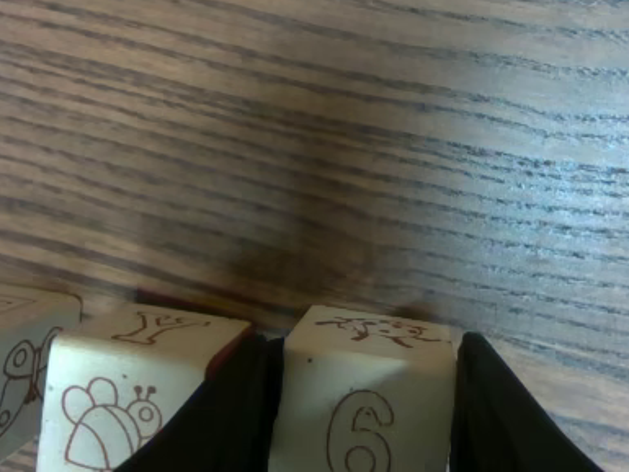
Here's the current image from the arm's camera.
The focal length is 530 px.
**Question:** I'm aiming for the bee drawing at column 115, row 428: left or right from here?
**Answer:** left

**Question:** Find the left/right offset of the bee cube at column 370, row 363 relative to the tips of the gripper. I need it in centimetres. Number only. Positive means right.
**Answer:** 0.5

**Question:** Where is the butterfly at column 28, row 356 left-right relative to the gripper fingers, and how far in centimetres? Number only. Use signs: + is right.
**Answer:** -6.6

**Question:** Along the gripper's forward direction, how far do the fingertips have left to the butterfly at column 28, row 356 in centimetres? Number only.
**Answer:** 1.2

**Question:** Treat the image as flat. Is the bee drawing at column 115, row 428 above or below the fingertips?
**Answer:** below

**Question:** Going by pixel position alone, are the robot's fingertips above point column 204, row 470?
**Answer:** yes

